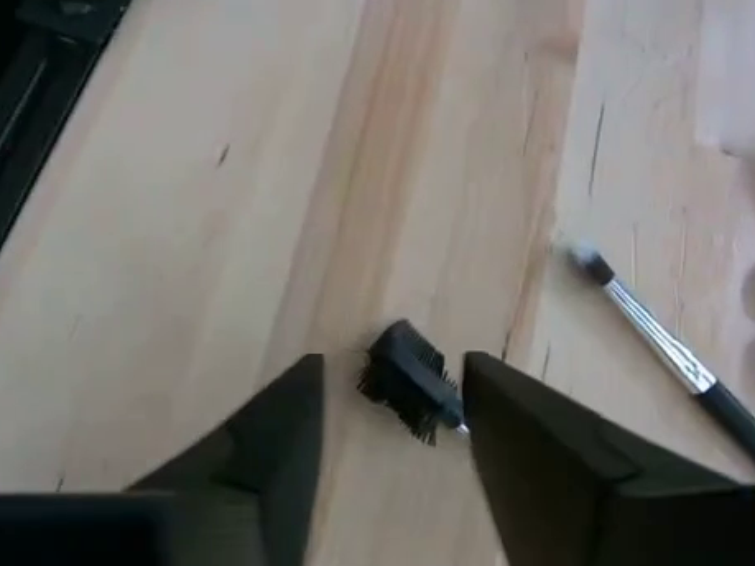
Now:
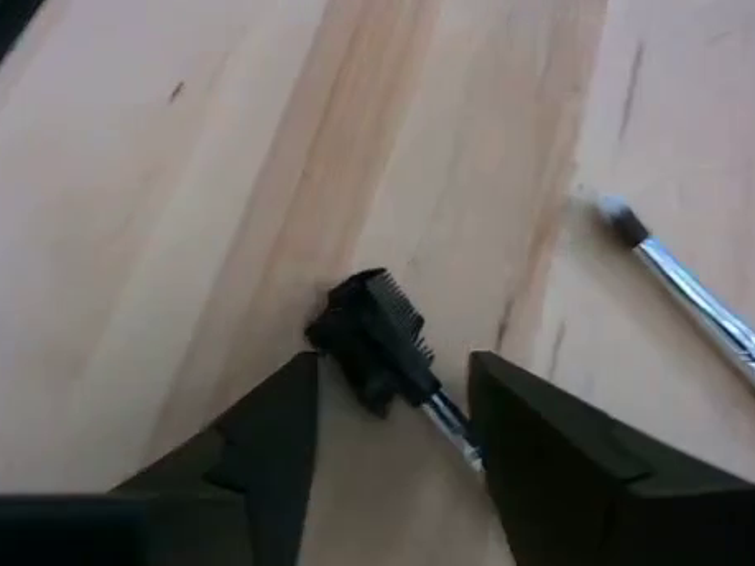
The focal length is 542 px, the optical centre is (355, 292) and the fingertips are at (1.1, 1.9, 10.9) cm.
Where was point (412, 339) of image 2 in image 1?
[439, 377]
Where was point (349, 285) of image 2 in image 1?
[383, 337]
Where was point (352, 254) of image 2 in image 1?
[385, 297]
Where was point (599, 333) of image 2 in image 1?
[577, 354]
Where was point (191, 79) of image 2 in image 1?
[235, 142]
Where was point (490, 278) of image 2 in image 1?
[494, 313]
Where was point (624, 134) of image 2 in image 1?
[591, 186]
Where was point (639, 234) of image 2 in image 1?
[606, 275]
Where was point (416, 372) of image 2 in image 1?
[451, 405]
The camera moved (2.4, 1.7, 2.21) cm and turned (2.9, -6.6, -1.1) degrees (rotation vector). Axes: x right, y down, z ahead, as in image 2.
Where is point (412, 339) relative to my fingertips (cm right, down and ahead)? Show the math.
Match in image 1: (439, 377)
Lens distortion: small
With the camera's turn undone = (439, 377) rotated by (-2.9, 6.6, 1.1) degrees = (504, 410)
Disparity in x = 504 − 412 = 92 px
Pixels from centre = 504 − 355 = 149 px
Depth = (focal length × move right − pixels from centre × move ahead) / disparity = (542 × 2.4 − 149 × 2.21) / 92 = (1300.8 − 329.29) / 92 = 971.51 / 92 = 10.6 cm
Right of the camera = (x − centre x) × depth / focal length = (412 − 355) × 10.6 / 542 = 1.1 cm
Down from the camera = (y − centre y) × depth / focal length = (339 − 292) × 10.6 / 542 = 0.9 cm
From the fingertips = (right, down, depth) − fingertips = (1.1, 0.9, 10.6) − (1.1, 1.9, 10.9) = (0.0, -1.0, -0.3) cm
Would the fingertips close on that exact spot? yes
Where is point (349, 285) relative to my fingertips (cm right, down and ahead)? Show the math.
Match in image 1: (383, 337)
Lens distortion: small
With the camera's turn undone = (383, 337) rotated by (-2.9, 6.6, 1.1) degrees = (445, 367)
Disparity in x = 445 − 349 = 96 px
Pixels from centre = 445 − 355 = 90 px
Depth = (focal length × move right − pixels from centre × move ahead) / disparity = (542 × 2.4 − 90 × 2.21) / 96 = (1300.8 − 198.9) / 96 = 1101.9 / 96 = 11.5 cm
Right of the camera = (x − centre x) × depth / focal length = (349 − 355) × 11.5 / 542 = -0.1 cm
Down from the camera = (y − centre y) × depth / focal length = (285 − 292) × 11.5 / 542 = -0.1 cm
From the fingertips = (right, down, depth) − fingertips = (-0.1, -0.1, 11.5) − (1.1, 1.9, 10.9) = (-1.2, -2.0, 0.6) cm
Would the fingertips close on that exact spot? maybe
